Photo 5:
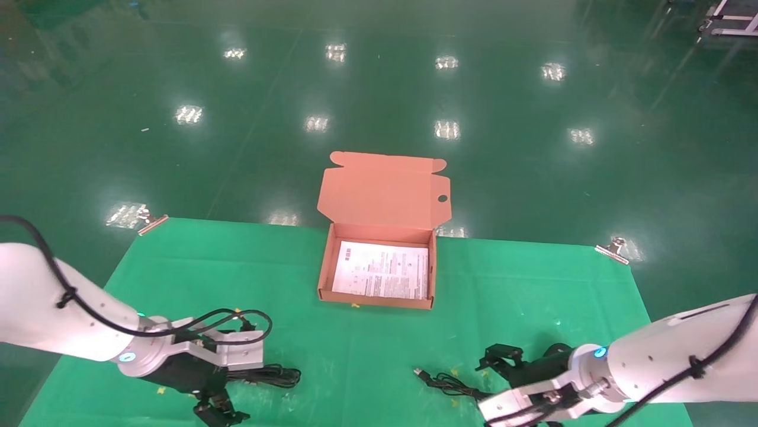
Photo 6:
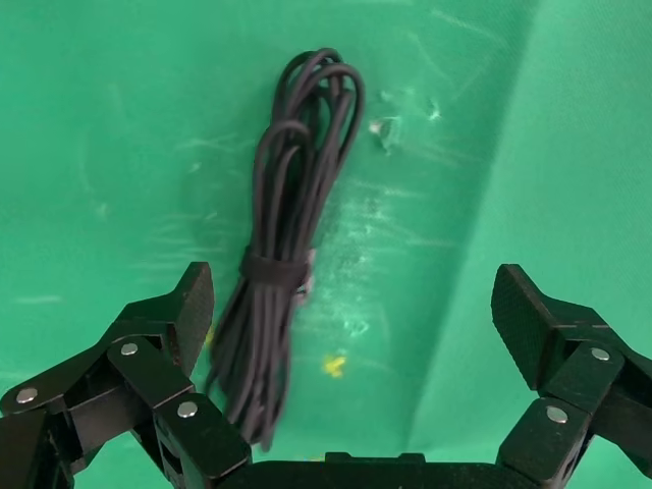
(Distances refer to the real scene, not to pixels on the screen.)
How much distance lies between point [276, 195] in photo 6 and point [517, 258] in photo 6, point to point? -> approx. 12.3 centimetres
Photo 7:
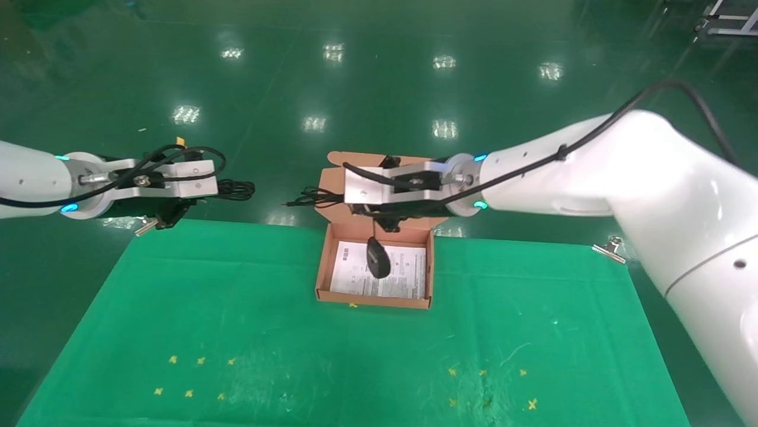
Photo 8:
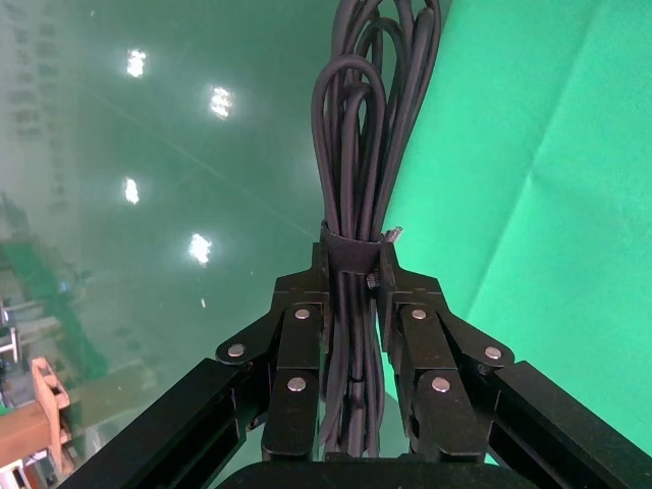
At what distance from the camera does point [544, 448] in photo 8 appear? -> approx. 8.8 centimetres
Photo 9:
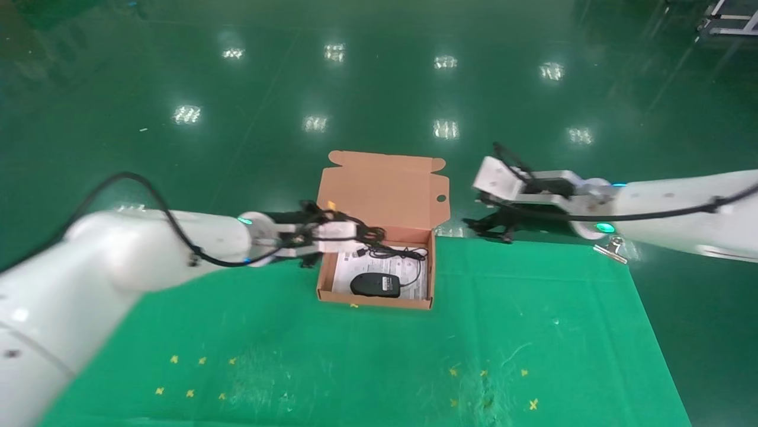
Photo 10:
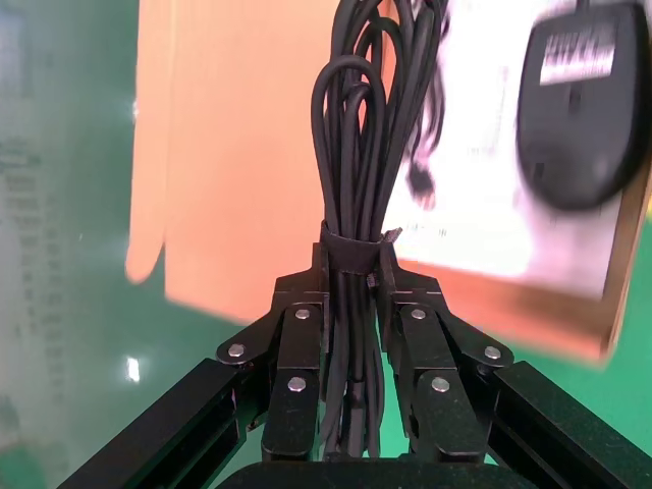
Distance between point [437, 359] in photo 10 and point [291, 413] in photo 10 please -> approx. 3.7 centimetres
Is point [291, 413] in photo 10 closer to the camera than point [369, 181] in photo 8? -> yes
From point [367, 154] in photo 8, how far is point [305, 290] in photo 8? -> approx. 5.2 centimetres
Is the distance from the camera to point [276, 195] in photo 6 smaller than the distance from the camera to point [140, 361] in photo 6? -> no
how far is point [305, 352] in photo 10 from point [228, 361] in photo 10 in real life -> approx. 1.8 centimetres
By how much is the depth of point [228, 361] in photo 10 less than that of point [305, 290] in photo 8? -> 3.2 centimetres
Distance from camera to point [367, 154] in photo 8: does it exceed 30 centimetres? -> no
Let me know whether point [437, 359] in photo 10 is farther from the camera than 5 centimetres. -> yes
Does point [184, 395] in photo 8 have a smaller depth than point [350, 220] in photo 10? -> yes
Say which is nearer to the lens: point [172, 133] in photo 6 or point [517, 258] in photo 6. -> point [172, 133] in photo 6
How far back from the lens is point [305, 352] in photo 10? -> approx. 10.1 centimetres
